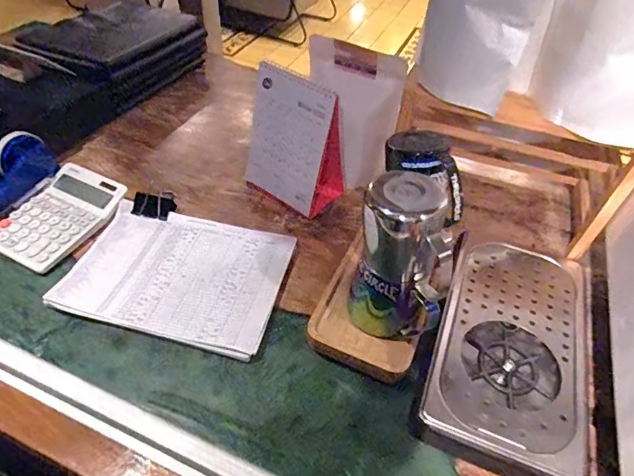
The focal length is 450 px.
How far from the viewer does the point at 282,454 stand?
1.670 ft

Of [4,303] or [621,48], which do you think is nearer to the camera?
[621,48]

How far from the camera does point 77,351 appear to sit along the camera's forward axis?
0.581 meters

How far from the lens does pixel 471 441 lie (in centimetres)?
48.6

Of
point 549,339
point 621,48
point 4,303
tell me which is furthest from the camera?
point 4,303

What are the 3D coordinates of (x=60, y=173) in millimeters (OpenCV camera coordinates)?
(-434, -109, 760)

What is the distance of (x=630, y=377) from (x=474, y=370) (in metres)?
0.158

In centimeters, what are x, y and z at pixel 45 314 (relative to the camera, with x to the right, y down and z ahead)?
(-37.2, 10.5, 61.5)

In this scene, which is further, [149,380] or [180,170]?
[180,170]

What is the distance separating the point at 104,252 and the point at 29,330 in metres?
0.143

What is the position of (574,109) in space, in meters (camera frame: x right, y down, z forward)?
(0.321, -0.160, 0.560)

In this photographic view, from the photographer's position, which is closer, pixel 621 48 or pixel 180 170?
pixel 621 48

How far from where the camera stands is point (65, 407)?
53.4cm

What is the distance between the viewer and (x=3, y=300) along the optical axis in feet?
2.100

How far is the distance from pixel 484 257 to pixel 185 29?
0.795 meters

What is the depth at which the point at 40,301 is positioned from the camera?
630 mm

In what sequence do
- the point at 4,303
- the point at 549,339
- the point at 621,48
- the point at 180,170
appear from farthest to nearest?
the point at 180,170, the point at 4,303, the point at 549,339, the point at 621,48

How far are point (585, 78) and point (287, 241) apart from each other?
1.459ft

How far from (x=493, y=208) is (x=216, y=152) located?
0.541 meters

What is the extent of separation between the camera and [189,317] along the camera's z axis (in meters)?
0.605

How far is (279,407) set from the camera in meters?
0.537

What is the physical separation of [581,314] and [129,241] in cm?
65.6

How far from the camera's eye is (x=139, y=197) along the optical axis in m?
0.736
